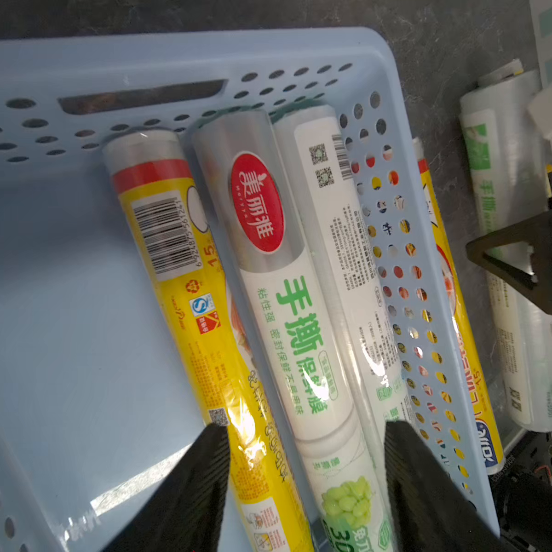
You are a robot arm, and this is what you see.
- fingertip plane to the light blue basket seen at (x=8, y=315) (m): 0.068
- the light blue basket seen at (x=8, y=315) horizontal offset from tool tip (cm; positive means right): -14.9
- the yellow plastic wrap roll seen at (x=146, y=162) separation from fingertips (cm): 13.9
